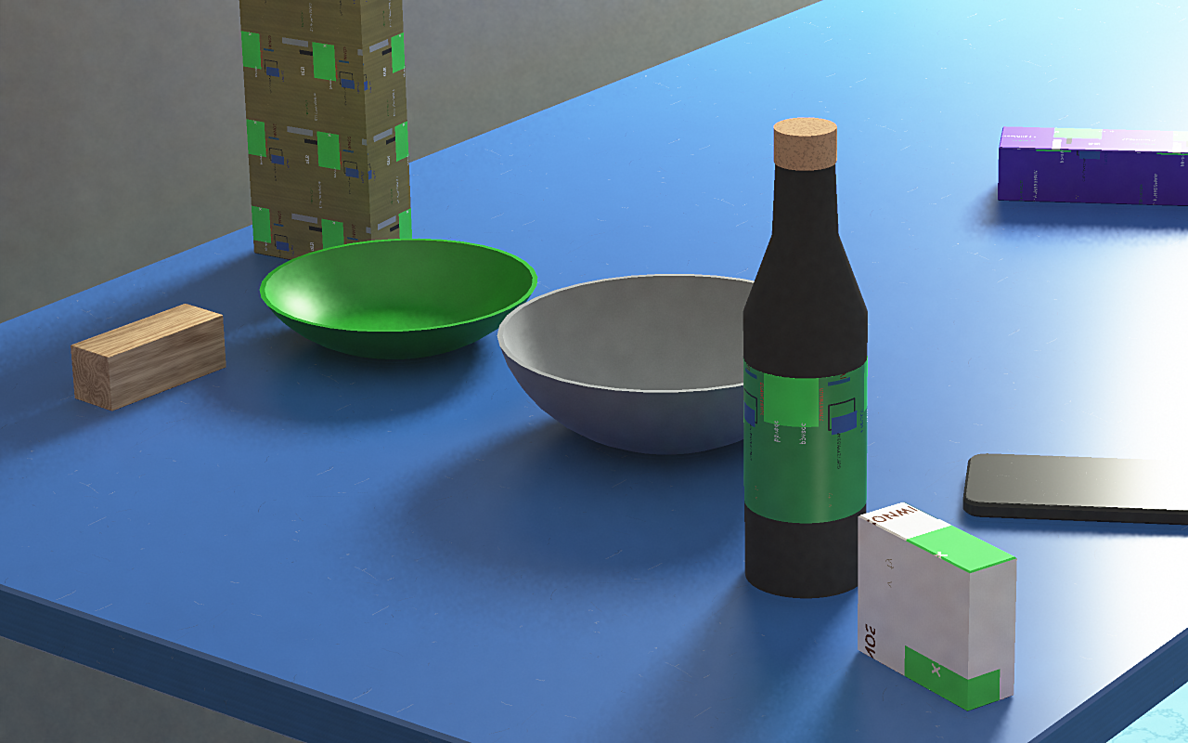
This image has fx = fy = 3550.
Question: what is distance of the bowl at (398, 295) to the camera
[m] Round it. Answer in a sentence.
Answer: In this image, the depth of the bowl at (398, 295) is roughly 2.1 m.

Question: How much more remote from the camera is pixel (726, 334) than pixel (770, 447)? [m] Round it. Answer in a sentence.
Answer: Along the viewing axis, pixel (726, 334) lies beyond pixel (770, 447) by 0.3 m.

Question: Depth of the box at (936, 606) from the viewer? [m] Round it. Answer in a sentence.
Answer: Measured from the camera, the box at (936, 606) is 1.6 m away.

